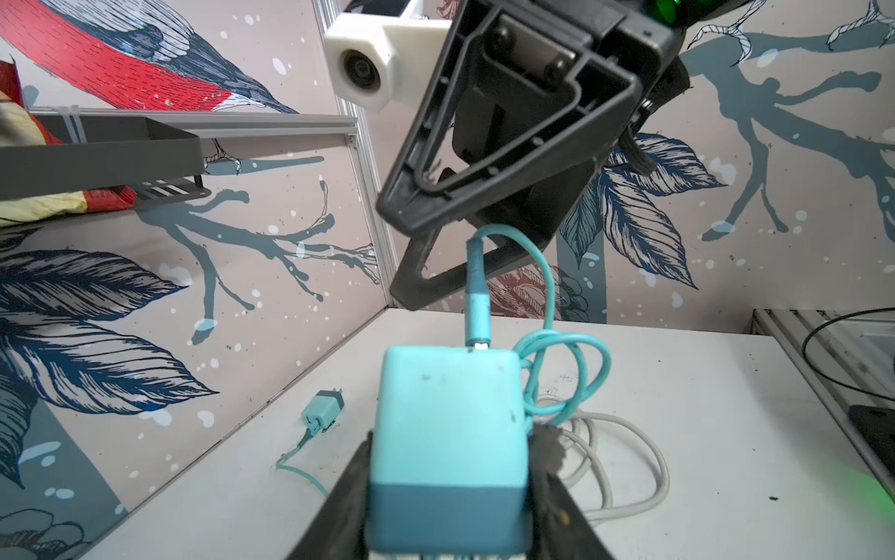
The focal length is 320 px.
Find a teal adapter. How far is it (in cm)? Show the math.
Position in the image: (449, 453)
Edge pixels: (371, 449), (527, 452)
Span in the image = sqrt((527 - 371)**2 + (452 - 449)**2) = 156 px
Actual span ~ 3.9 cm
Depth = focal length * actual span / span in the image = 320 * 3.9 / 156 = 8.0 cm
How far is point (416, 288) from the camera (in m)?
0.14
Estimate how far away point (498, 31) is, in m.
0.10
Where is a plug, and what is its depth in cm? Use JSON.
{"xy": [324, 407], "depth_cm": 45.0}
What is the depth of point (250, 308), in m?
0.55
